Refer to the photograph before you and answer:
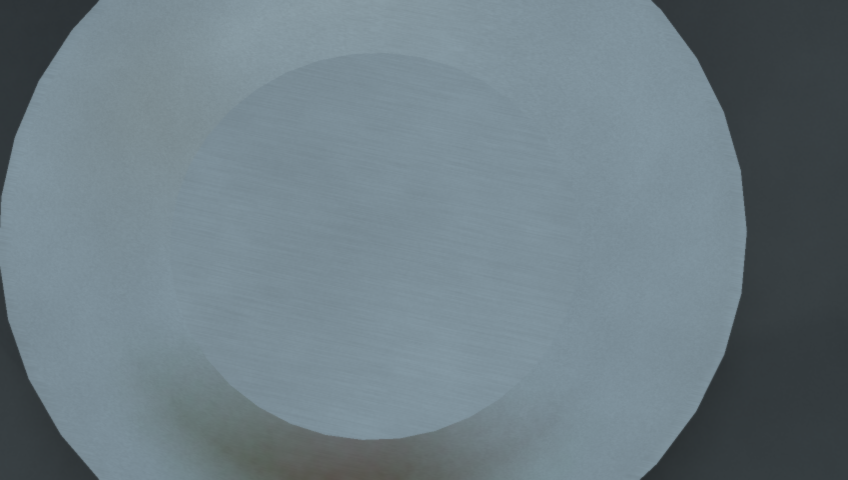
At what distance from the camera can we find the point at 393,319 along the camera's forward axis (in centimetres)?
51.5

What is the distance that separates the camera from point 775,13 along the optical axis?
21.62 inches

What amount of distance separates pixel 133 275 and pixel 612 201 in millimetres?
134

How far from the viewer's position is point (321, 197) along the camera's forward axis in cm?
52.6

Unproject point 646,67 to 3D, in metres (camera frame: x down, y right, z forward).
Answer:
(-0.048, 0.062, 0.522)

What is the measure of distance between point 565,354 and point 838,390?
75mm

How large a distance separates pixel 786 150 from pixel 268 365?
159 millimetres

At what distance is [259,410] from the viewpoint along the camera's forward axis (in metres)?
0.51

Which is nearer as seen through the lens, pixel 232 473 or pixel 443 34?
pixel 232 473

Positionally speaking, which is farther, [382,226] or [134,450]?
[382,226]

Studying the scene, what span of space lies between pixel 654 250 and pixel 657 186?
0.02 meters

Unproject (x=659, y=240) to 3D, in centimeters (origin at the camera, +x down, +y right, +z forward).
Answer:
(0.0, 6.4, 51.2)

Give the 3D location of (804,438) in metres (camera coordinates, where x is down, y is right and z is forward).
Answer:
(0.054, 0.103, 0.508)

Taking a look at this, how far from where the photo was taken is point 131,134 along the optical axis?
0.53m

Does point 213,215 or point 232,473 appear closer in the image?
point 232,473

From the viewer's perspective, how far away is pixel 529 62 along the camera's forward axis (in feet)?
1.75

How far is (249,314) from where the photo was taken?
0.52 m

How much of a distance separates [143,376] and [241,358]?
0.089ft

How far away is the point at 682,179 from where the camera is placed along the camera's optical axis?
1.683ft

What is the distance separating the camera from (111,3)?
1.717ft

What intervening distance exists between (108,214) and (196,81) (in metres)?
0.05
